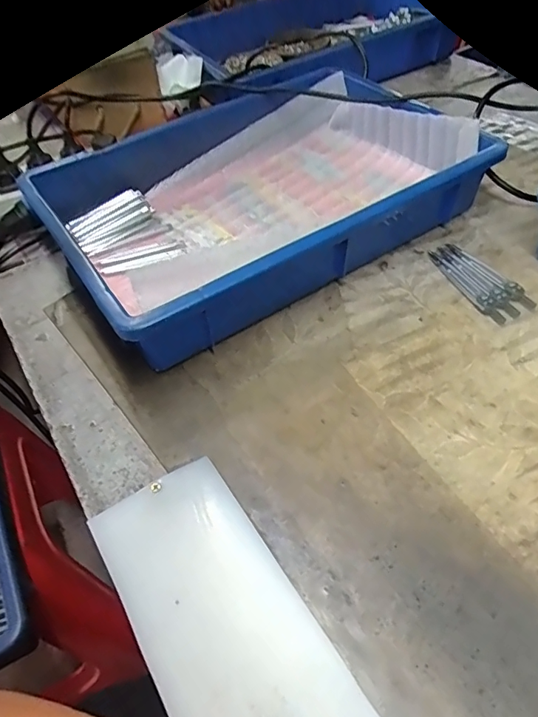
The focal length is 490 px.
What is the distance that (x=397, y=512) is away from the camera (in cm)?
33.8

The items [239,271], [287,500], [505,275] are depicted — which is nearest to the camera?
[287,500]

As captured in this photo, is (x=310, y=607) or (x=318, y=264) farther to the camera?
(x=318, y=264)

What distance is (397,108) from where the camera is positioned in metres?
0.551

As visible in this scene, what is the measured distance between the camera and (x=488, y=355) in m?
0.419

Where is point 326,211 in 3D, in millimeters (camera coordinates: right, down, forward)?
(62, -158, 531)

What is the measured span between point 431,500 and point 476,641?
8.7 centimetres

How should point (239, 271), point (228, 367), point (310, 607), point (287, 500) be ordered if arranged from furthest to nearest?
point (228, 367) → point (239, 271) → point (287, 500) → point (310, 607)

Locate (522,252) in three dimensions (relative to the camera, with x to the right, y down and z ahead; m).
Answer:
(0.254, -0.106, 0.493)

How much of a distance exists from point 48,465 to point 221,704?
56.9 cm

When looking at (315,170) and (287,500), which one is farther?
(315,170)

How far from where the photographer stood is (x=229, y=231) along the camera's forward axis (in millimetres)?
522

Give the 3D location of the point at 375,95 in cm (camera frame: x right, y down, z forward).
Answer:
(12.3, -30.3, 56.7)

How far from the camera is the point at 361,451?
370 mm

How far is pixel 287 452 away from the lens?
0.372 metres

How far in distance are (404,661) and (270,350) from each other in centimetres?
24.7

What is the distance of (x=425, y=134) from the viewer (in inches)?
21.18

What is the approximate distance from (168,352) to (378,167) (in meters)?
0.356

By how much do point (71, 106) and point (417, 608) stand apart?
0.600 m

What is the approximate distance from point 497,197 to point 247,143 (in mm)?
292

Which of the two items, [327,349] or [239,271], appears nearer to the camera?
[239,271]

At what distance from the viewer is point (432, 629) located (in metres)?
0.292

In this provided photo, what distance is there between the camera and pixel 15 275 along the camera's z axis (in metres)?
0.503
